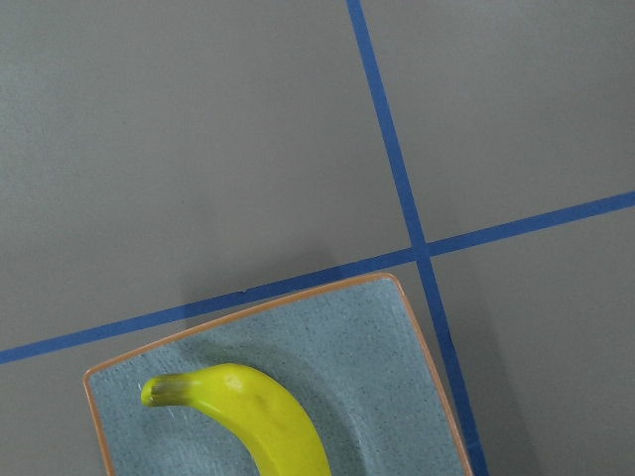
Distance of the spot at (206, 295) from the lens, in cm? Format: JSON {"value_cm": 35}
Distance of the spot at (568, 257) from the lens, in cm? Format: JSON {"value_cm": 33}
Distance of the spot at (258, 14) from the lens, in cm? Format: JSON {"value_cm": 36}
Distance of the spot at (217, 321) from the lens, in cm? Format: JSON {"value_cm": 29}
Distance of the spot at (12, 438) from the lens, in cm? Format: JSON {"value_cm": 36}
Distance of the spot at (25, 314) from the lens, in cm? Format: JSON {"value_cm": 37}
